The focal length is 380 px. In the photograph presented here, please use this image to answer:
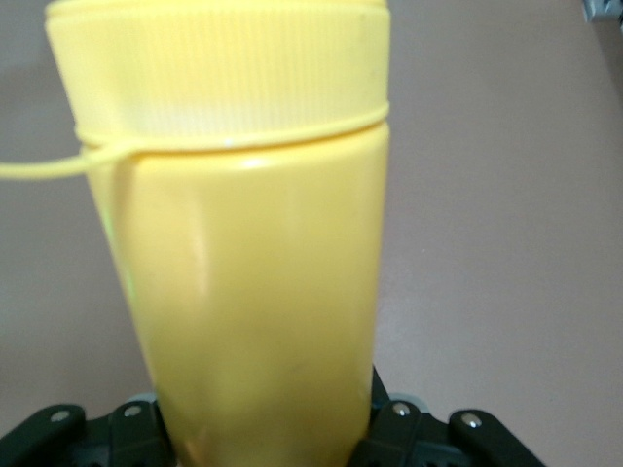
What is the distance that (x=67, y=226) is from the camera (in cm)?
48.7

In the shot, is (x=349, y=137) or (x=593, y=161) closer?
(x=349, y=137)

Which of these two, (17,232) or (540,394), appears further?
(17,232)

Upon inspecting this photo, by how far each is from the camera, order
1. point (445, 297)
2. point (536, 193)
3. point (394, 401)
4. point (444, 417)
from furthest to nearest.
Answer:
point (536, 193) > point (445, 297) > point (444, 417) > point (394, 401)

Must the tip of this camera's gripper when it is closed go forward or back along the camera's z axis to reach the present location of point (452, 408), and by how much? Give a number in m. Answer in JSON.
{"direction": "forward", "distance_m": 0.232}

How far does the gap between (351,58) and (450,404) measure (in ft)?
1.385

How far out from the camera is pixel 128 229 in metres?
0.061

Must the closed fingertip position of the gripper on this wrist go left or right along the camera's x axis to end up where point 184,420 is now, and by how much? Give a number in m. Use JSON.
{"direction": "left", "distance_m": 0.017}

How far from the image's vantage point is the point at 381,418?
0.354 ft

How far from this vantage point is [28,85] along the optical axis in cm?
56.1

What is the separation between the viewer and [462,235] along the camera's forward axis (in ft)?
1.487

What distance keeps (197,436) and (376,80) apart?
80 mm

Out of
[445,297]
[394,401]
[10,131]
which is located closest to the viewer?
[394,401]

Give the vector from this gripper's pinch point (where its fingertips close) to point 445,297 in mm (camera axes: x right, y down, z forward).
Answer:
(162, 12, 268)

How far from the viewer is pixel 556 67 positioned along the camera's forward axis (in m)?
0.519

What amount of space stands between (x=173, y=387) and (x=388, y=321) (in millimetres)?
375

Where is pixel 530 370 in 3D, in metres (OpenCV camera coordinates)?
(0.233, 0.146, 0.403)

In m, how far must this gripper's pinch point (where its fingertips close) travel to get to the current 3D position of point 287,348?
0.102

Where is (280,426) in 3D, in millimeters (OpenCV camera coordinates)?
(-7, 40, 78)

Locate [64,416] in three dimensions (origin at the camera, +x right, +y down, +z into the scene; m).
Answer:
(-0.069, 0.050, 0.103)

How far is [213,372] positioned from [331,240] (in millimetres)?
33

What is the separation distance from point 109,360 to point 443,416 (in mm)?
378

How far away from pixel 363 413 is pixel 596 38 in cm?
66.7

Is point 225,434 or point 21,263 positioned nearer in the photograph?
point 225,434

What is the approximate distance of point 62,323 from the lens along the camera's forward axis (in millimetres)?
449

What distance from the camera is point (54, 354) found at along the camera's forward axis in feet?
1.438

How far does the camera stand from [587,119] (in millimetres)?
493
